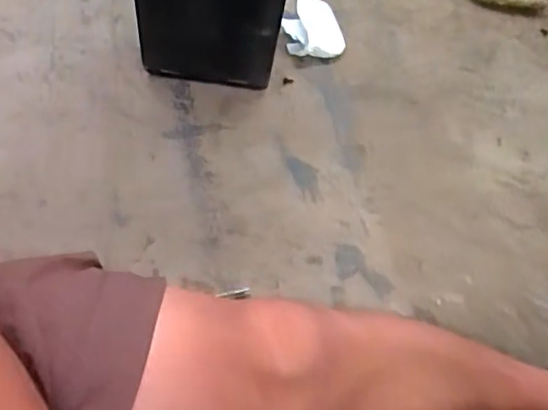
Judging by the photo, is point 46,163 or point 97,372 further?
point 46,163

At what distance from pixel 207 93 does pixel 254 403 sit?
1.668 ft

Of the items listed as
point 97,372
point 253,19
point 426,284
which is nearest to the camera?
point 97,372

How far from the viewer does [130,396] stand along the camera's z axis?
396mm

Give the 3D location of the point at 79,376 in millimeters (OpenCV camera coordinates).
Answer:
(-121, 104, 391)

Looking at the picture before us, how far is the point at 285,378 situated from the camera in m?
0.416

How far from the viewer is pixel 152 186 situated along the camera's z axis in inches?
30.70

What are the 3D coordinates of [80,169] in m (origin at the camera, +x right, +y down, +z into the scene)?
(-0.253, -0.047, 0.782)

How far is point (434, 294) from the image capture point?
759 mm

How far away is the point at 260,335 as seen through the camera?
0.415m

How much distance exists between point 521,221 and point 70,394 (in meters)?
0.613

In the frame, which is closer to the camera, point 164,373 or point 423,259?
point 164,373

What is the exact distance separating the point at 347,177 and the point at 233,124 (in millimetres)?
167

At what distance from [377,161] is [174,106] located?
0.280 metres

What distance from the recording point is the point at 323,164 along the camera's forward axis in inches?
31.84

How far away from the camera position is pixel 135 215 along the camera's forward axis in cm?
75.1

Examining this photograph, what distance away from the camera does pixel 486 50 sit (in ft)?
3.047

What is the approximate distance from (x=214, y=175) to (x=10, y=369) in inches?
18.27

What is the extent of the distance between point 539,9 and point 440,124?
0.991ft

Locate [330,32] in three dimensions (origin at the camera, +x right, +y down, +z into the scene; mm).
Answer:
(83, -252, 868)

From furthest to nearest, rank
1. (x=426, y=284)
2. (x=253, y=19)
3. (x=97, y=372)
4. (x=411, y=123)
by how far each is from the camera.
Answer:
(x=411, y=123), (x=426, y=284), (x=253, y=19), (x=97, y=372)

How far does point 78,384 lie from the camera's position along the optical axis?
0.391m

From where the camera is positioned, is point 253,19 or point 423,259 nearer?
point 253,19
